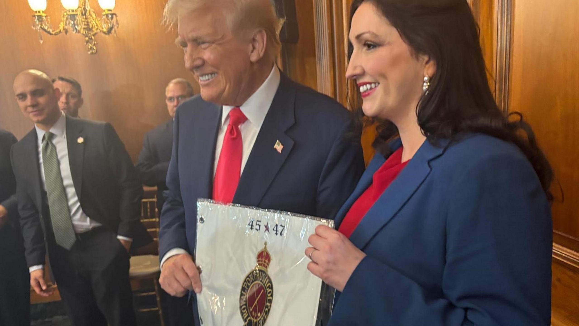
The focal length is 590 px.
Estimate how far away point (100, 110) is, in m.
2.466
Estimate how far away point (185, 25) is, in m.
2.031
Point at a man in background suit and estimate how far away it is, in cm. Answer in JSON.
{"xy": [75, 206], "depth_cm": 247.5}
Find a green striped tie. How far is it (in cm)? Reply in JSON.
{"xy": [56, 195], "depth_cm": 245.2}
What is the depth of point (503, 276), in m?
1.363
